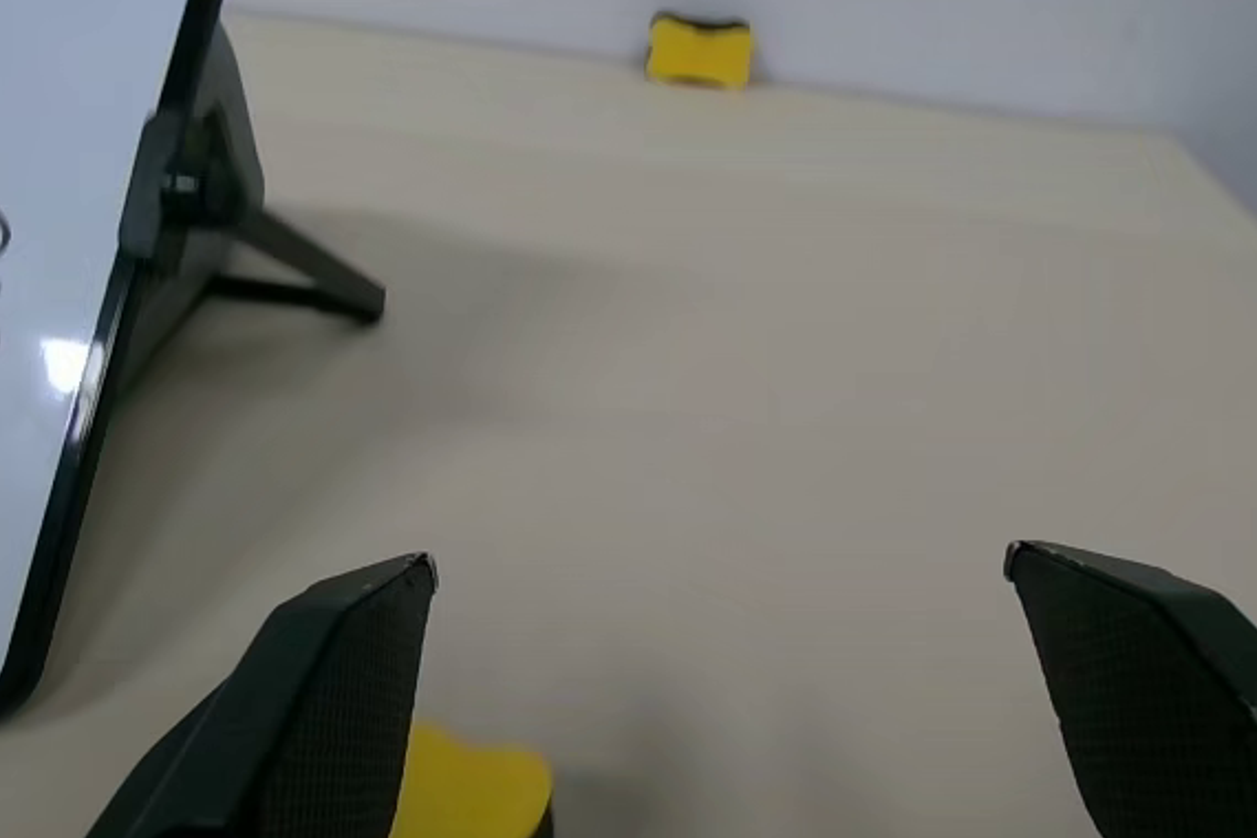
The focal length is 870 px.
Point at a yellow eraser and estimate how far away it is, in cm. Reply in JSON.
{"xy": [691, 51], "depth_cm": 50.7}
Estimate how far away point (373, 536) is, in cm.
21.0
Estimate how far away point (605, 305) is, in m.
0.30
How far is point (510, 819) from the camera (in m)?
0.14
